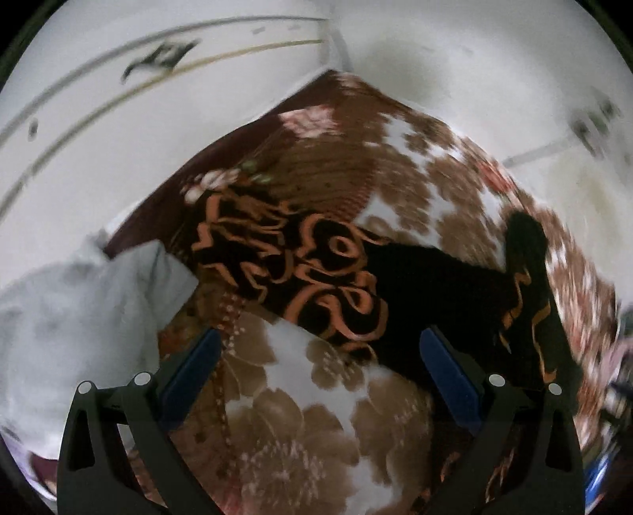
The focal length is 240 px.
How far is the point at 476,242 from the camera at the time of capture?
0.48 metres

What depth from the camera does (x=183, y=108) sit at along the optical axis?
0.30 meters

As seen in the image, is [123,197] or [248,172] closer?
[123,197]

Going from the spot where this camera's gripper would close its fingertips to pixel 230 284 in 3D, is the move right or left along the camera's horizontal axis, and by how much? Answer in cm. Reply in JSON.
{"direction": "left", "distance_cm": 11.1}

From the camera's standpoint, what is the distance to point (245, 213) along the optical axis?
320 mm

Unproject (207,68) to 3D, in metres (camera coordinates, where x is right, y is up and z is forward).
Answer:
(-0.208, 0.356, 0.304)

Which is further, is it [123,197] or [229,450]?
[123,197]

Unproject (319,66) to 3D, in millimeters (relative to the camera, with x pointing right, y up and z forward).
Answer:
(-6, 612, 579)

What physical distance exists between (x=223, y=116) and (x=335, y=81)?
1.264 ft

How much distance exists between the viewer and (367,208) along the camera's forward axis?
1.397 ft

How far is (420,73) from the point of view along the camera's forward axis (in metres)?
0.56

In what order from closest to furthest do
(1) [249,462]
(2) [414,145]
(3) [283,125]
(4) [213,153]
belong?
(1) [249,462] < (4) [213,153] < (3) [283,125] < (2) [414,145]

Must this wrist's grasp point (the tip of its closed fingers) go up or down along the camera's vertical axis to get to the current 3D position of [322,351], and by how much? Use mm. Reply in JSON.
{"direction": "down", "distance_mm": 76}

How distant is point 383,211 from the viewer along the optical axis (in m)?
0.43

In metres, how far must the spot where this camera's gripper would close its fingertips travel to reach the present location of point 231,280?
0.18

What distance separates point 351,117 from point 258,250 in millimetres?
437

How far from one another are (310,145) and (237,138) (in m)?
0.14

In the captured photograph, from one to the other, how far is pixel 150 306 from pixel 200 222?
124 mm

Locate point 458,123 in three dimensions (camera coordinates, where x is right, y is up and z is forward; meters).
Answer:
(0.464, 0.469, 0.625)

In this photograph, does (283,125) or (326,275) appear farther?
(283,125)

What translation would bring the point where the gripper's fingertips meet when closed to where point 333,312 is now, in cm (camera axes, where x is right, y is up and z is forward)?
(1.6, -2.8, 17.1)

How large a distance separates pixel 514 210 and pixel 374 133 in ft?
1.66

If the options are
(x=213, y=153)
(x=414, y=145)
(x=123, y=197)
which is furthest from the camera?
(x=414, y=145)

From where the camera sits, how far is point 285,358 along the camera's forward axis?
0.890 feet

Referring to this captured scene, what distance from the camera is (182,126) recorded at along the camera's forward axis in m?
0.32

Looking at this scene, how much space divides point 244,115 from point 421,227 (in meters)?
0.43

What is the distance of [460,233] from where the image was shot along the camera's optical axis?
47.8 centimetres
